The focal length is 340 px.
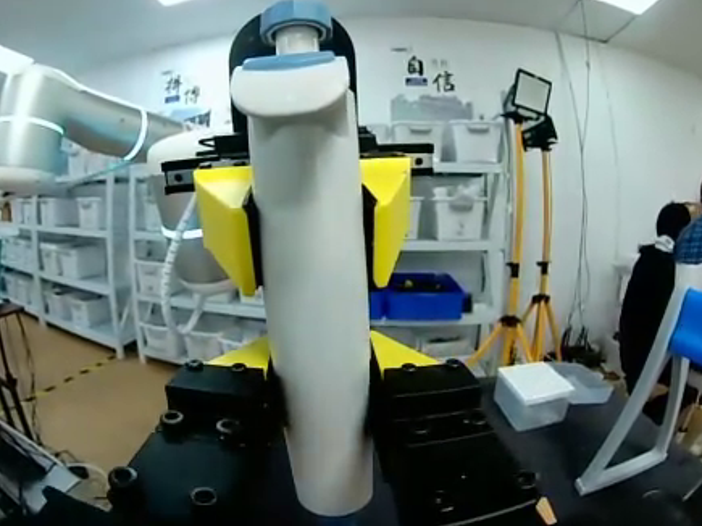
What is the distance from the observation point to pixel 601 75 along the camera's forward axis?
198.4 centimetres

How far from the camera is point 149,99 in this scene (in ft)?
7.739

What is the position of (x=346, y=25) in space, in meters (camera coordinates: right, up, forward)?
(-0.009, 1.794, 2.136)

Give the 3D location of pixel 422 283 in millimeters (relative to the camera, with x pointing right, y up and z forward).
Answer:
(447, -133, 2123)

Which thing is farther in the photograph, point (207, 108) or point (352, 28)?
point (207, 108)

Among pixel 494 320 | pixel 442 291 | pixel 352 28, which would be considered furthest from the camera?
pixel 352 28

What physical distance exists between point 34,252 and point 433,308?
334.2 centimetres

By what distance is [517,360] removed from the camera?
2.063 metres

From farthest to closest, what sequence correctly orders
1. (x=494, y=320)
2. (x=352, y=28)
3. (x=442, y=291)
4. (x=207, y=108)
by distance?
(x=207, y=108), (x=352, y=28), (x=442, y=291), (x=494, y=320)

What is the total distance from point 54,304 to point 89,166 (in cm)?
137.7

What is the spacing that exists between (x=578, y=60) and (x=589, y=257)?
1.612 m

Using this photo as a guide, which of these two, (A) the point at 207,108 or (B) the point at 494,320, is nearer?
(B) the point at 494,320

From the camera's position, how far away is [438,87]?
7.056ft

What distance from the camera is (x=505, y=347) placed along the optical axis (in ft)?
5.717

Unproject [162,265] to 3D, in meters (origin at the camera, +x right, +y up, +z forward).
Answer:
(-1.192, -0.048, 1.936)

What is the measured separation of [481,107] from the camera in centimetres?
214.0

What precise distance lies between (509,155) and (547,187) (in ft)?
1.195

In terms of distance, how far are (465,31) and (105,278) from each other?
3541 mm

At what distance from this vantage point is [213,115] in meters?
2.324

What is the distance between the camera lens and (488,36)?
2.050 metres

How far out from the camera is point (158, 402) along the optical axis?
5.391 feet

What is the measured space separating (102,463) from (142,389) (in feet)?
2.499
